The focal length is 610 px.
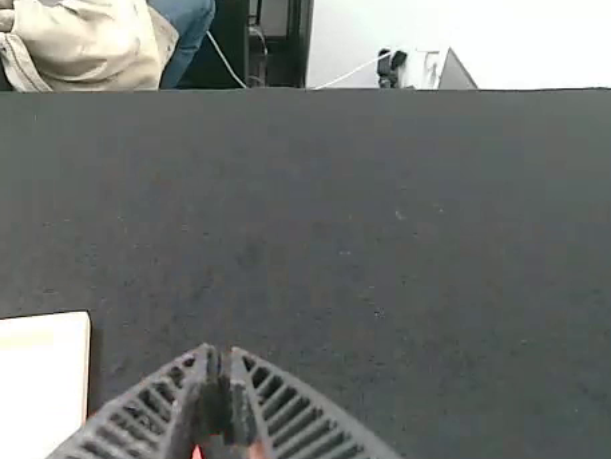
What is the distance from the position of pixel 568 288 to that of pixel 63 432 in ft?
0.830

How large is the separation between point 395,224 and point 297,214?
0.183ft

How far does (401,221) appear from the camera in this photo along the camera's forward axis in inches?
13.88

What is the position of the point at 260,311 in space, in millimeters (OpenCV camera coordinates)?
(-23, 41, 302)

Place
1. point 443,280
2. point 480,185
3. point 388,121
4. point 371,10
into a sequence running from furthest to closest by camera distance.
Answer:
point 371,10 > point 388,121 > point 480,185 > point 443,280

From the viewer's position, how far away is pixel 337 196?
367 millimetres

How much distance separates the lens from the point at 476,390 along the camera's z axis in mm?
274

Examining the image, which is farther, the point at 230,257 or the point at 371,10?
the point at 371,10

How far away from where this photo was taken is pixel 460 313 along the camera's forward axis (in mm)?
305

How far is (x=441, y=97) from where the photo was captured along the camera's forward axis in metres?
0.446

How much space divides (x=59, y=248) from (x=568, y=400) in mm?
265

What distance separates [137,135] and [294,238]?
0.472 feet

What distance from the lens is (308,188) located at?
14.61 inches

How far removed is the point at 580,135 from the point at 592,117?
0.088 feet

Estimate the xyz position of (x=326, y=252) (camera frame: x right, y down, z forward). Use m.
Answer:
(0.012, 0.012, 0.333)

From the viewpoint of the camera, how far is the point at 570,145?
408 mm

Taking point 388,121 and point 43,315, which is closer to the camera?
point 43,315

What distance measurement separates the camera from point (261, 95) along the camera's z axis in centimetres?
44.4

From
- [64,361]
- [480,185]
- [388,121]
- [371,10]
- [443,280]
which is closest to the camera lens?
[64,361]

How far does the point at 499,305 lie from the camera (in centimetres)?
30.9

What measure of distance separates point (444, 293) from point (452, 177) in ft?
0.315

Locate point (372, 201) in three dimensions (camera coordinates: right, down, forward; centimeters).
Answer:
(3.9, -1.7, 36.4)

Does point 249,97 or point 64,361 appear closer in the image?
point 64,361
